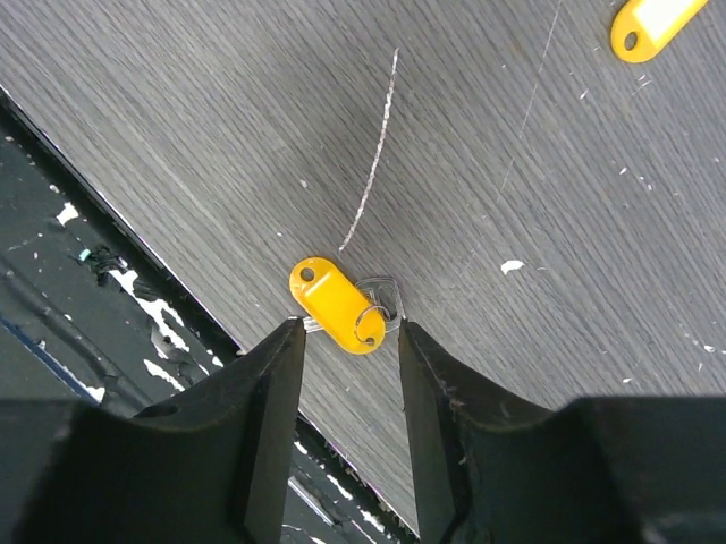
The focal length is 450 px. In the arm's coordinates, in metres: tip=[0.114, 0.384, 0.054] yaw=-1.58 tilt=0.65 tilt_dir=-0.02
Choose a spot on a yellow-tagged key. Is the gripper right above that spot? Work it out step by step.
Yellow-tagged key: pixel (321, 289)
Going straight down, the gripper lands at: (351, 299)
Gap right in the picture ≈ -0.012 m
Gap up in the picture ≈ 0.005 m
Picture right, in the arm's axes = (cos(yaw), sin(yaw)) = (cos(-1.58), sin(-1.58)) = (-0.009, -1.000)
Picture up, in the arm's axes = (-sin(yaw), cos(yaw)) = (1.000, -0.009)
Move = gap right × picture right + gap up × picture up = -0.012 × (-0.009, -1.000) + 0.005 × (1.000, -0.009) = (0.005, 0.012) m
New position = tip + move = (0.114, 0.384) + (0.005, 0.012) = (0.119, 0.396) m
Length of the move = √(0.005² + 0.012²) = 0.013 m
Lined up (within 0.02 m)? 0.013 < 0.02, so yes
